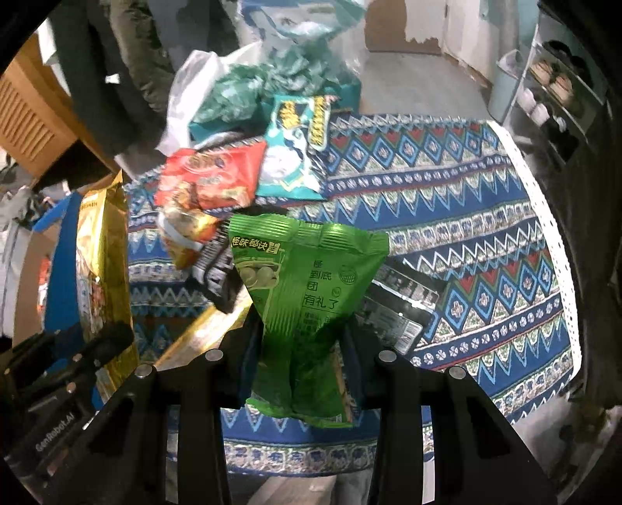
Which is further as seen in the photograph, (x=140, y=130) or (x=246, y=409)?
(x=140, y=130)

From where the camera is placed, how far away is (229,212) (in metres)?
0.29

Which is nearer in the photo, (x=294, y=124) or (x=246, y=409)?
(x=246, y=409)

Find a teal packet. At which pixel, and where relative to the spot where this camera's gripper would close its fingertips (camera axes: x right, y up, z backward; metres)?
(295, 152), offset (-0.008, 0.154, -0.138)

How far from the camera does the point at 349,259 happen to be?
91 mm

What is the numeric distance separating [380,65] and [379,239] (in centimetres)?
147.7

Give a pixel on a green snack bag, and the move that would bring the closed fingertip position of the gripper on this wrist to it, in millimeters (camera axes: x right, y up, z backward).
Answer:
(307, 272), offset (1, 28, 33)

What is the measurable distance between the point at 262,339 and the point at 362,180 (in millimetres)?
231

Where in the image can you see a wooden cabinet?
(35,113)

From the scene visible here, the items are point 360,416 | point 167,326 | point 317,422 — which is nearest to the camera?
point 317,422

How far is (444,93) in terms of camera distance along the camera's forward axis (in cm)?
86.3

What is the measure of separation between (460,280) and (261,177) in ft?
0.85

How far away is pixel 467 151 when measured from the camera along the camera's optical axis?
25.5cm

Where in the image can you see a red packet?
(216, 175)

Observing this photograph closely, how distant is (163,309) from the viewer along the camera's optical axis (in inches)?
9.54

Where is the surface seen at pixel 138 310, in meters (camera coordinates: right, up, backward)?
(-0.196, -0.071, -0.235)

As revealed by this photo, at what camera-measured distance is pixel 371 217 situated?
0.851 feet

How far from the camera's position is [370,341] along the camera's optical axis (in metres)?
0.09

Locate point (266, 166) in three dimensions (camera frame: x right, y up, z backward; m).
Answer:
(-0.043, 0.105, -0.279)

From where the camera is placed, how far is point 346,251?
91mm

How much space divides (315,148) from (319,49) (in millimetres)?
224
